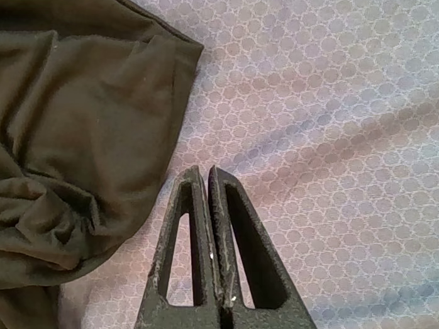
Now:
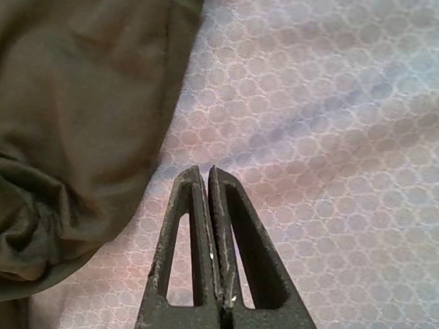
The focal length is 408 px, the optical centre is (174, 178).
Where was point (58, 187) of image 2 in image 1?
[88, 198]
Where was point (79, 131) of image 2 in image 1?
[108, 153]
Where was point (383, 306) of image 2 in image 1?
[338, 279]
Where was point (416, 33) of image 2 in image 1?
[345, 80]
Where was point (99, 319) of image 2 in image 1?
[118, 308]
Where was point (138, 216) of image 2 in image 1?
[151, 218]
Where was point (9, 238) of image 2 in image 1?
[56, 233]
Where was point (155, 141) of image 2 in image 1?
[164, 160]
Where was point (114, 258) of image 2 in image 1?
[131, 254]
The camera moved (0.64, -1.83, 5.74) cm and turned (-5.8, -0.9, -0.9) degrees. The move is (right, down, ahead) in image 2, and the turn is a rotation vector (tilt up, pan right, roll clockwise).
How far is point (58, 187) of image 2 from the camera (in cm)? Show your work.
Same point in image 1: (88, 198)
Lens distortion: small
Without the rotation = (88, 198) rotated by (5.8, 0.9, 0.9) degrees = (95, 155)
Shift in x = 95 - 58 = 37 px
Pixels from centre = 95 - 174 = -79 px
Depth = (focal length * move right - pixels from centre * move ahead) / shift = (408 * 0.64 - (-79) * 5.74) / 37 = (261.12 - (-453.46)) / 37 = 714.58 / 37 = 19.3 cm
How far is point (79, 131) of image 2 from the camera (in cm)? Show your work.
Same point in image 1: (108, 153)
Lens distortion: small
Without the rotation = (108, 153) rotated by (5.8, 0.9, 0.9) degrees = (115, 110)
Shift in x = 115 - 79 = 36 px
Pixels from centre = 115 - 174 = -59 px
Depth = (focal length * move right - pixels from centre * move ahead) / shift = (408 * 0.64 - (-59) * 5.74) / 36 = (261.12 - (-338.66)) / 36 = 599.78 / 36 = 16.7 cm
